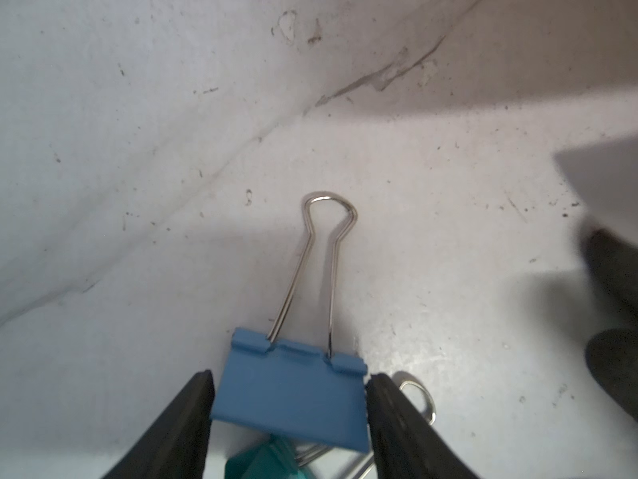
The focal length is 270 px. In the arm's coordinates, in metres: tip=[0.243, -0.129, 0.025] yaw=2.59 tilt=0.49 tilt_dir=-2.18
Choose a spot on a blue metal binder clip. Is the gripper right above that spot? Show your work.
Blue metal binder clip: pixel (292, 400)
Where the gripper would land: (294, 387)
Gap right in the picture ≈ -0.001 m
Gap up in the picture ≈ -0.001 m
Picture right, in the arm's axes = (cos(yaw), sin(yaw)) = (cos(2.59), sin(2.59)) = (-0.852, 0.524)
Picture up, in the arm's axes = (-sin(yaw), cos(yaw)) = (-0.524, -0.852)
Move = gap right × picture right + gap up × picture up = -0.001 × (-0.852, 0.524) + (-0.001) × (-0.524, -0.852) = (0.001, 0.000) m
Goal = tip + move = (0.243, -0.129) + (0.001, 0.000) = (0.244, -0.129) m
Distance to move = √(0.001² + 0.000²) = 0.001 m
Lined up (within 0.02 m)? 0.001 < 0.02, so yes
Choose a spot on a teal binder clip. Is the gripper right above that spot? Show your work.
Teal binder clip: pixel (265, 460)
Where the gripper would land: (294, 387)
Gap right in the picture ≈ -0.011 m
Gap up in the picture ≈ -0.024 m
Picture right, in the arm's axes = (cos(yaw), sin(yaw)) = (cos(2.59), sin(2.59)) = (-0.852, 0.524)
Picture up, in the arm's axes = (-sin(yaw), cos(yaw)) = (-0.524, -0.852)
Move = gap right × picture right + gap up × picture up = -0.011 × (-0.852, 0.524) + (-0.024) × (-0.524, -0.852) = (0.022, 0.015) m
Goal = tip + move = (0.243, -0.129) + (0.022, 0.015) = (0.265, -0.114) m
Distance to move = √(0.022² + 0.015²) = 0.027 m
Lined up (within 0.02 m)? 0.027 ≥ 0.02, so no
